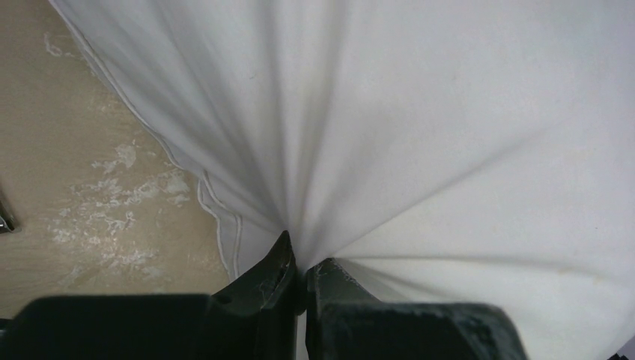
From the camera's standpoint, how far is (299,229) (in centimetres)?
10.1

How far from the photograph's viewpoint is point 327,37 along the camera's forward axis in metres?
0.107

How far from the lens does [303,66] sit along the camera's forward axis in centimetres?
10.5

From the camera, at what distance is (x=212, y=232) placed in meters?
0.325

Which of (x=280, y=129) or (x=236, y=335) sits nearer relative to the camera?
(x=236, y=335)

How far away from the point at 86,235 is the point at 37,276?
50mm

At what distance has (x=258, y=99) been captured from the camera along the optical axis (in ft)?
0.339

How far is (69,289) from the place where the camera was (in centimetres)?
28.6

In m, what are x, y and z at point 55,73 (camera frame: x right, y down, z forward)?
(-0.219, -0.090, 0.261)

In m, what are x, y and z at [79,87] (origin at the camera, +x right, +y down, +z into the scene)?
(-0.204, -0.081, 0.268)

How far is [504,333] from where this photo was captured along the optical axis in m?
0.034

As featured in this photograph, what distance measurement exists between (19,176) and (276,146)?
28.3cm

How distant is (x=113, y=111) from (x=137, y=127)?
2.3 centimetres

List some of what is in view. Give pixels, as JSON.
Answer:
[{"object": "pillow", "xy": [419, 135]}]

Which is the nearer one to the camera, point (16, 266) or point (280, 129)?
point (280, 129)

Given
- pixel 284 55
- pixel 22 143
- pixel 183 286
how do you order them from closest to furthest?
1. pixel 284 55
2. pixel 22 143
3. pixel 183 286

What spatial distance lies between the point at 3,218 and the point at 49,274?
5.8 cm

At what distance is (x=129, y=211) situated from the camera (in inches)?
11.60
